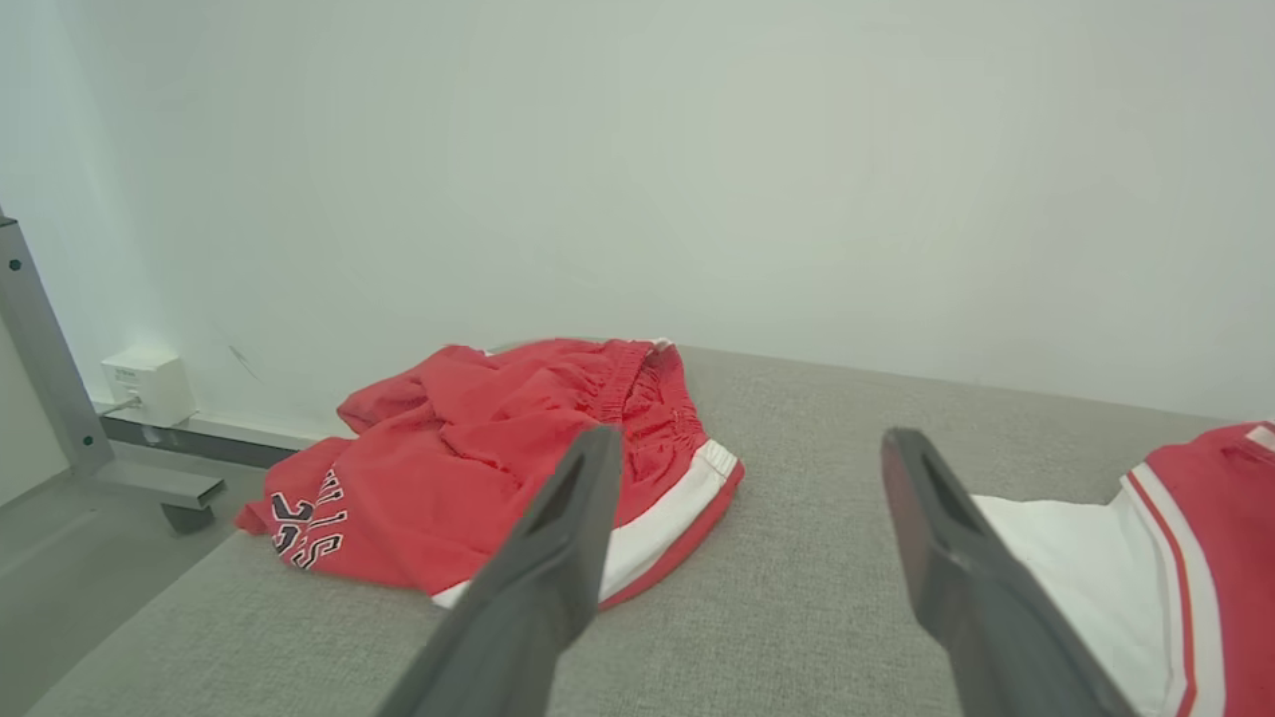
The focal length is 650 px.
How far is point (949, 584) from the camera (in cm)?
7.9
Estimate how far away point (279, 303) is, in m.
0.774
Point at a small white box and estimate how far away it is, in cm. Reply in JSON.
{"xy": [145, 370], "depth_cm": 80.4}
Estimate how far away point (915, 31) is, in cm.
56.7
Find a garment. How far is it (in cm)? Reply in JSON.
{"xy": [396, 504], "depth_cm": 29.1}
